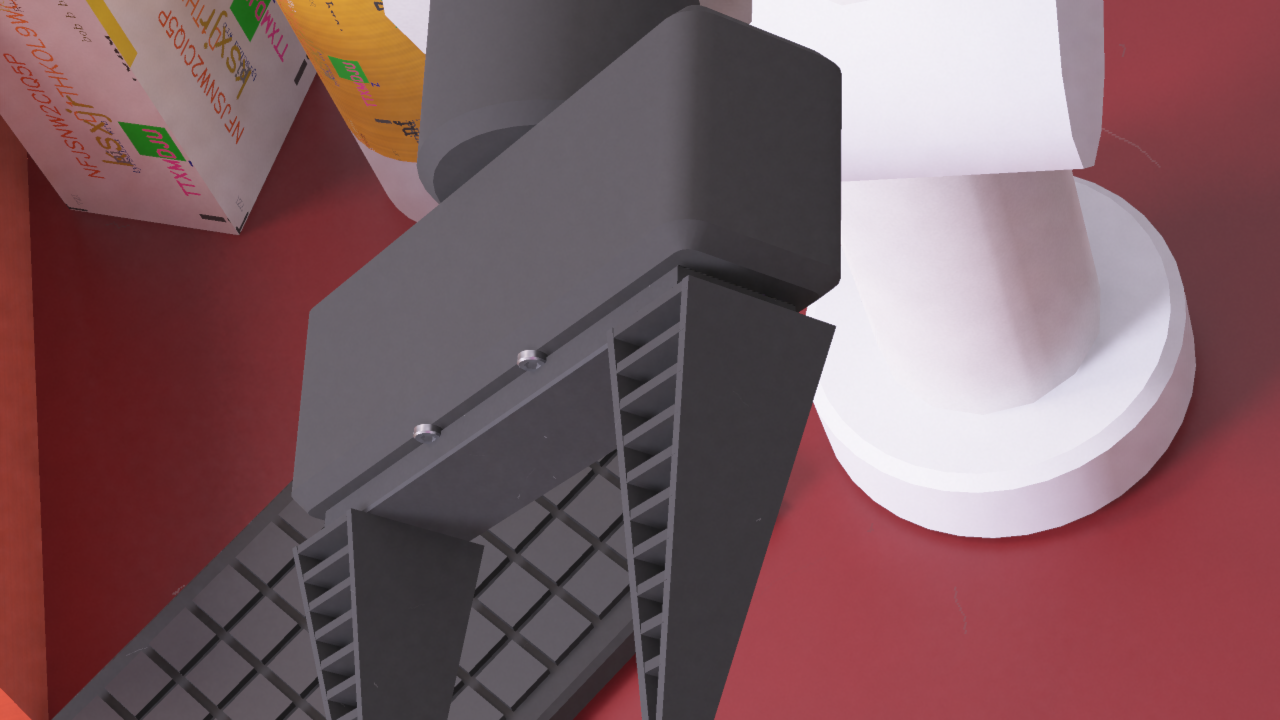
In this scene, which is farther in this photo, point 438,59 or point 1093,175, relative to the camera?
point 1093,175

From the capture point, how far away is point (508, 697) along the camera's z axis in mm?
866

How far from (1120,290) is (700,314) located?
1.503 ft

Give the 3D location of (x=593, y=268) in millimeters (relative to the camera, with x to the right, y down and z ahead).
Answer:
(-7, -14, 447)

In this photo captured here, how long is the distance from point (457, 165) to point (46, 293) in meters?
0.56

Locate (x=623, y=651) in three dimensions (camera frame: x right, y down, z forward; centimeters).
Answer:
(-0.5, 8.7, 87.5)

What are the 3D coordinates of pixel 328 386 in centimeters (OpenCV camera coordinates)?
(-5.6, 0.5, 52.3)

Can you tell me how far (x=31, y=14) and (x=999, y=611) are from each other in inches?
14.08

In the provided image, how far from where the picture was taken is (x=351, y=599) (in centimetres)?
50.2

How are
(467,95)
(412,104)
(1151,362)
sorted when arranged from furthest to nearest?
(412,104), (1151,362), (467,95)

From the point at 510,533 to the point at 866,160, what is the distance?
21.2 centimetres

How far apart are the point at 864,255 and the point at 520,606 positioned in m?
0.16

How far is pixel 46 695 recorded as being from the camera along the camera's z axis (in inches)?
36.63

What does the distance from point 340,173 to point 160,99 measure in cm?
8.3

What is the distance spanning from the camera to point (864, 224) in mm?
788

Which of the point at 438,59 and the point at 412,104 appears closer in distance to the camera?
the point at 438,59

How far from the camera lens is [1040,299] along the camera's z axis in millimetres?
818

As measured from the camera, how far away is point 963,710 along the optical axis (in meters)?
0.84

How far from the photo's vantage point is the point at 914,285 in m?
0.80

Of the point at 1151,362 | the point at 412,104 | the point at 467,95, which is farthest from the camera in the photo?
the point at 412,104

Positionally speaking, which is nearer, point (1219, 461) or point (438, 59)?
point (438, 59)

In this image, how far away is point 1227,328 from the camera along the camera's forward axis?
89.0cm

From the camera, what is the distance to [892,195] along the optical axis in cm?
76.8
